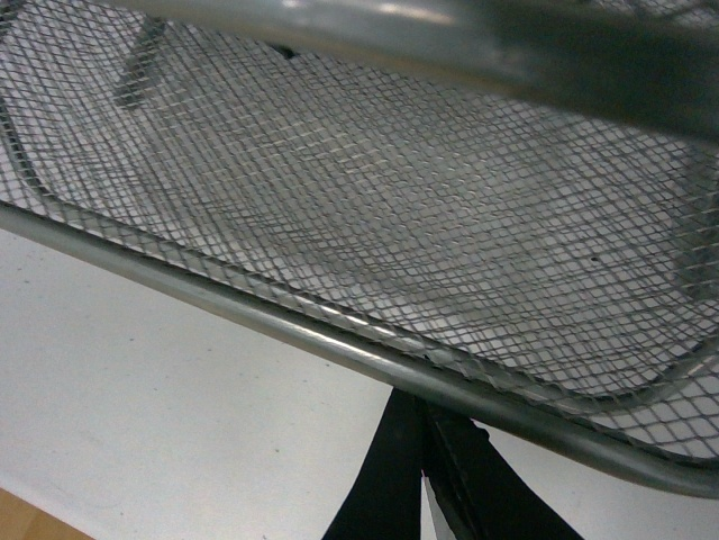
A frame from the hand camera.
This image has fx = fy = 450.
Find the depth of the surface at <24, 374>. [cm] 19.8 cm
Of the surface at <202, 359> and the surface at <507, 43>, is the latter farther from the camera? No
Which is closer: the surface at <509, 84>, the surface at <142, 416>? The surface at <509, 84>
Depth to the surface at <275, 320>, please. [cm] 8.7 cm
If I'm looking through this camera, how far away is the surface at <244, 370> in cm? 18.1 cm
